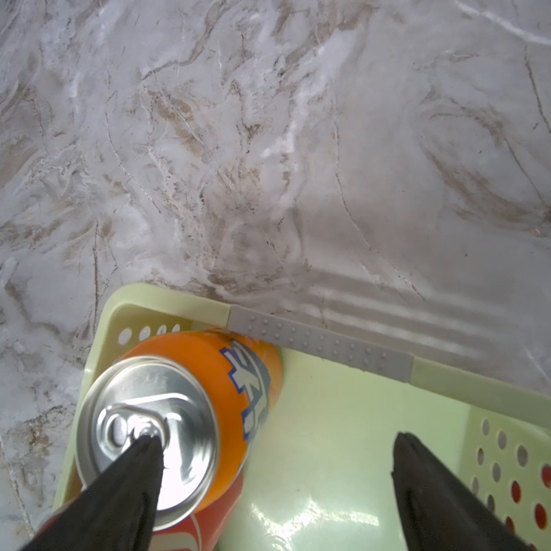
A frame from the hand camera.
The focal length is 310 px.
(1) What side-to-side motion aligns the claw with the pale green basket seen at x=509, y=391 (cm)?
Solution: Right 8.5 centimetres
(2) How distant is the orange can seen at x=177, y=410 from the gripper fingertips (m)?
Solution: 0.039 metres
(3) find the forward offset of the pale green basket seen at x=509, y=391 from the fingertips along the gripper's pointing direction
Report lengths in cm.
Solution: 2.3 centimetres
